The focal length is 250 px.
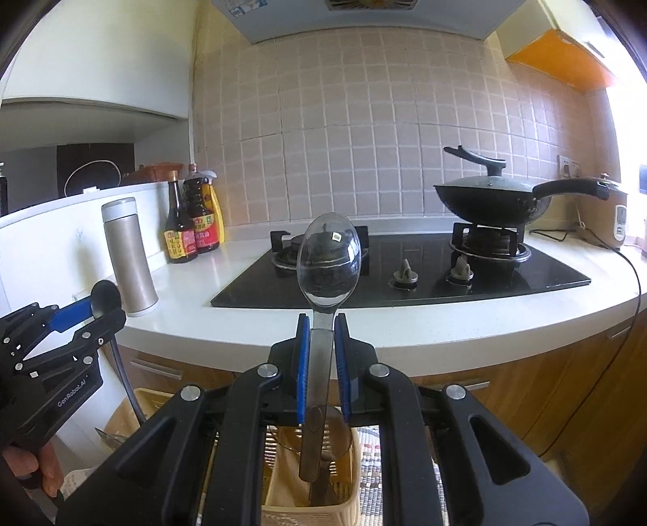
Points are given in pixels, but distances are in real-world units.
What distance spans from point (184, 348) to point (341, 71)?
0.858m

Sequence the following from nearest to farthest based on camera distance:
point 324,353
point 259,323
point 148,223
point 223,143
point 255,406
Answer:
point 255,406
point 324,353
point 259,323
point 148,223
point 223,143

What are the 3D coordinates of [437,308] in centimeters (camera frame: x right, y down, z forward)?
(15.3, 6.0, 30.3)

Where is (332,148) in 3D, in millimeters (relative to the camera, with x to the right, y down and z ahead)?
(29, -363, 729)

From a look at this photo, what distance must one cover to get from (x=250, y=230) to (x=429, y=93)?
0.776 metres

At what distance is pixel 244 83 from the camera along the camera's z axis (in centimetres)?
67.7

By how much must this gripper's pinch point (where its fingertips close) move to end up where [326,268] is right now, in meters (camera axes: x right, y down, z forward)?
(0.001, -0.034, 0.002)

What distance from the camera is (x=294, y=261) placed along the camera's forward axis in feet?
1.690

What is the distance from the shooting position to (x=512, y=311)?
0.262 m

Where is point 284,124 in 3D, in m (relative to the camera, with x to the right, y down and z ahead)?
(-0.124, -0.456, 0.719)

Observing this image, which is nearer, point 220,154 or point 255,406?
point 255,406

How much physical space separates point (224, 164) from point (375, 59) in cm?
63.9

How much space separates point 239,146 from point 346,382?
86.4 centimetres

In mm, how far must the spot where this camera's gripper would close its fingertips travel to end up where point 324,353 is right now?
13

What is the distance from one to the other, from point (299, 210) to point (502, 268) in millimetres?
621

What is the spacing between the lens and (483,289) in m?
0.325

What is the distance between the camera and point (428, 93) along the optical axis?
2.035 ft

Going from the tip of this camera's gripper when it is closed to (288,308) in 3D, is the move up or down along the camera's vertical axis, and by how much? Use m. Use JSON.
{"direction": "down", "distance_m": 0.028}

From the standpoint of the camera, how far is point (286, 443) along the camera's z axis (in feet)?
0.431

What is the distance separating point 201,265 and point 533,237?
3.279 feet

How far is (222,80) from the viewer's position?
0.677 metres

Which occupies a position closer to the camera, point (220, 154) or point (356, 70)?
point (356, 70)

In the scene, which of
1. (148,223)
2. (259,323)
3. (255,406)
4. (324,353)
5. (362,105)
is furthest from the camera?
(362,105)

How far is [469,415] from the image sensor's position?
0.054m

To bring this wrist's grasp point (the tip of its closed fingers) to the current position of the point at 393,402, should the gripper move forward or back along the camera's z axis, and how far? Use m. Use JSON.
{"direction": "back", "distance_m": 0.065}

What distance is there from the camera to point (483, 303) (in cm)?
29.3
